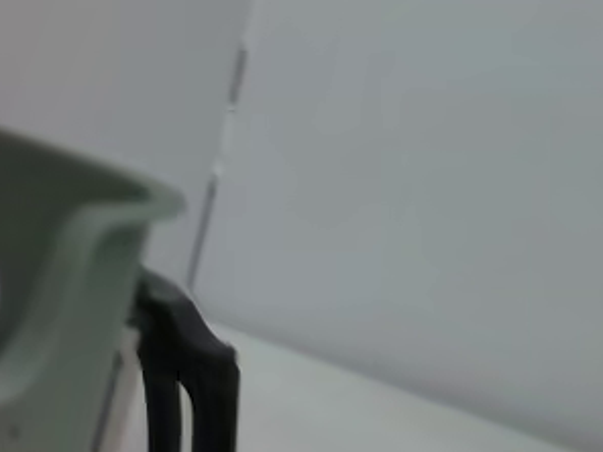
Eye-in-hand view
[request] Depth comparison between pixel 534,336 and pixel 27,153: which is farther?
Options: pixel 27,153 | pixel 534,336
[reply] pixel 534,336
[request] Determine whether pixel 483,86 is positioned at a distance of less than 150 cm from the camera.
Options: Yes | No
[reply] Yes
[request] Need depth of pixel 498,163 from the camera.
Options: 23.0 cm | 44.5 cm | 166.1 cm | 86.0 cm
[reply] 86.0 cm
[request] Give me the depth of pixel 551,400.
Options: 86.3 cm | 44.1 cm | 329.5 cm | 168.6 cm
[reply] 86.3 cm
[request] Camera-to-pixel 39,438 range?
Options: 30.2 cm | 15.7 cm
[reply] 30.2 cm
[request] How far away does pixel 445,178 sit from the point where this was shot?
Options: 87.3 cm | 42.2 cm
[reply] 87.3 cm
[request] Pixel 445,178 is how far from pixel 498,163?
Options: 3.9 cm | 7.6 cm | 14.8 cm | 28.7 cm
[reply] 3.9 cm
